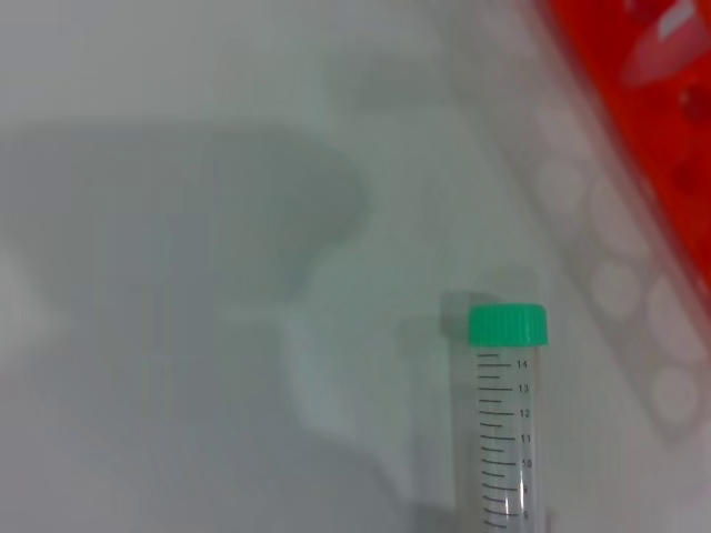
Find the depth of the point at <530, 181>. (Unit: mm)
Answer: around 218 millimeters
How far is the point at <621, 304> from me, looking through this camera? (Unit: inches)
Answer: around 8.6 inches
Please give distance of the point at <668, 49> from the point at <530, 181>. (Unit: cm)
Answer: around 5.3 centimeters
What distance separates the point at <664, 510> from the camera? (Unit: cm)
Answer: around 21.1 centimeters
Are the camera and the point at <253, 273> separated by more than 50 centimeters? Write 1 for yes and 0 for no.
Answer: 0
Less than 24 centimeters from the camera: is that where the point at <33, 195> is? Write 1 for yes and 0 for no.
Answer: 1
